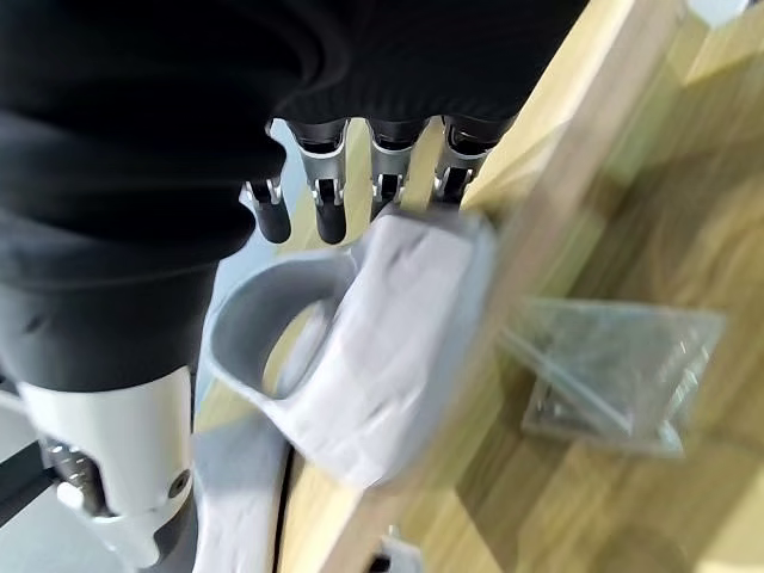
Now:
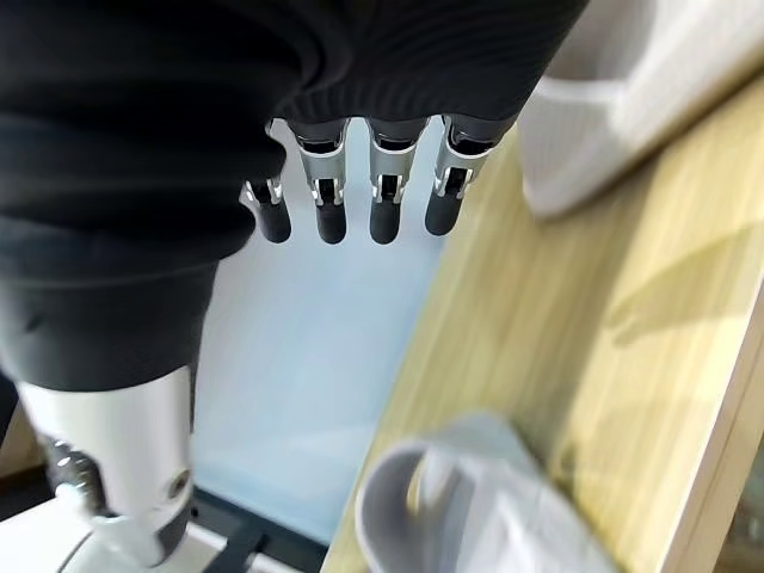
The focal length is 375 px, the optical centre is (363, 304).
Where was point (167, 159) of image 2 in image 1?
on the gripper
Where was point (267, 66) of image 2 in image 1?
on the gripper
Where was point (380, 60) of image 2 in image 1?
on the gripper
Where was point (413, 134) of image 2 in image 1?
on the gripper
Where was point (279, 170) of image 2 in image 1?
on the gripper
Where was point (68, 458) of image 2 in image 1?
on the gripper
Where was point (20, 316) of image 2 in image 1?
on the gripper
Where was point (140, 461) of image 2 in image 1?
on the gripper
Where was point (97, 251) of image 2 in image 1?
on the gripper
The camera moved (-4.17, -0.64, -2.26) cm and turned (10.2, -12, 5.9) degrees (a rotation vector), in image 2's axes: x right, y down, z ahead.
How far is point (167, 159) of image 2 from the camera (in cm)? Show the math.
Match in image 1: it moves with the camera, so can't triangulate
Depth ≈ 4.7 cm
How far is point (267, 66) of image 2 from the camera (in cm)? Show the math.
Match in image 1: it moves with the camera, so can't triangulate
Depth ≈ 4.7 cm
